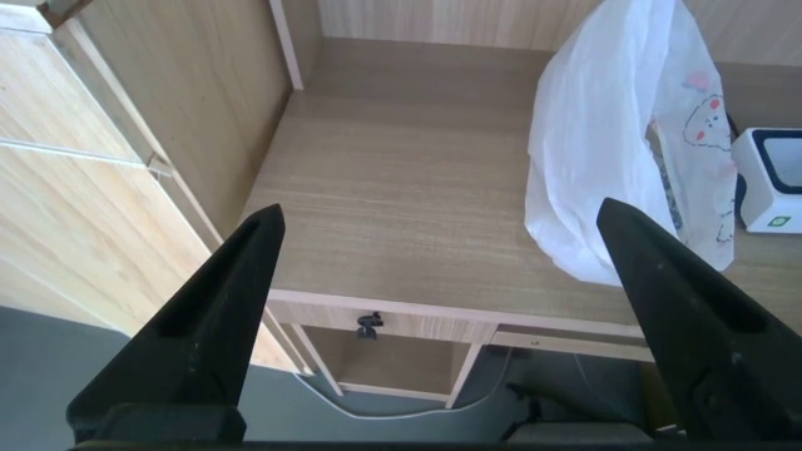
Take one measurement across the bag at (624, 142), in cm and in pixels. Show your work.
Real size ≈ 22.6 cm
Opposite edges: (529, 140), (730, 145)
Apparent size = √((730 - 529)² + (145 - 140)²) = 201 px
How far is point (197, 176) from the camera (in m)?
0.435
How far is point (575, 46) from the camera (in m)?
0.438
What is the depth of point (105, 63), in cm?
30.3
